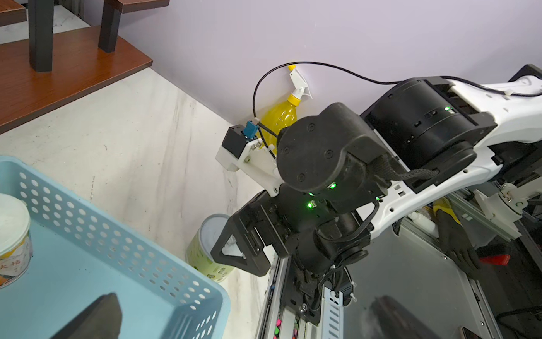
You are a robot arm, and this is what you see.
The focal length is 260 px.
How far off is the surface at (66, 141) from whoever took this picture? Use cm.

~39.0cm

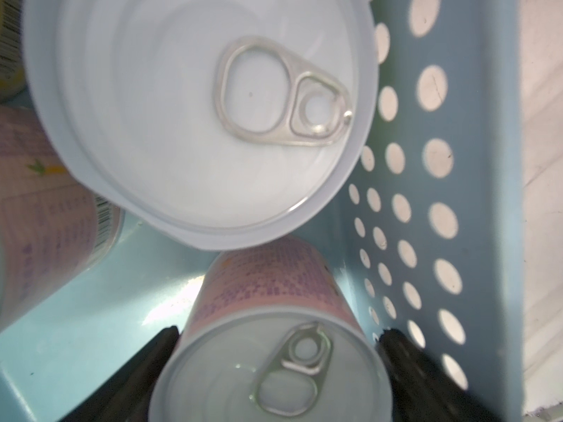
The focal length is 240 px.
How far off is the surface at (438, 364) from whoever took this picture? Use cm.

~7.7cm

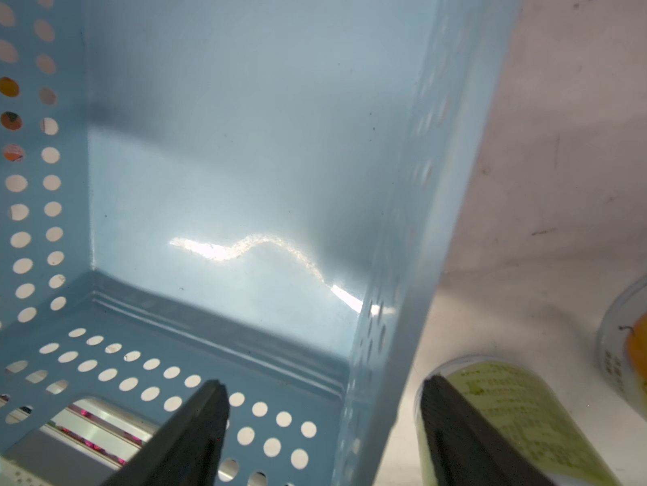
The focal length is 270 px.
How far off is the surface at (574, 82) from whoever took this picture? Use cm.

~11.4cm

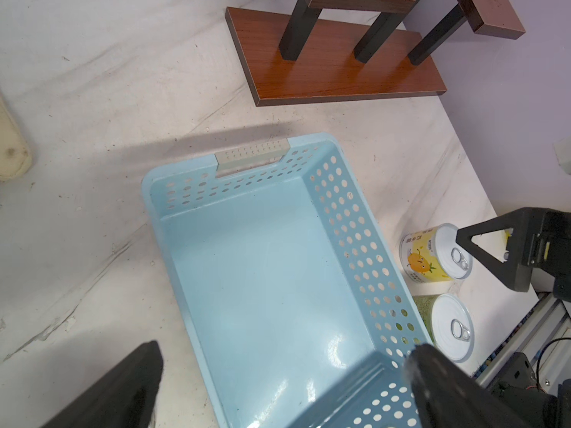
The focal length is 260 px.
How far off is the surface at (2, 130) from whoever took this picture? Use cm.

~23.3cm

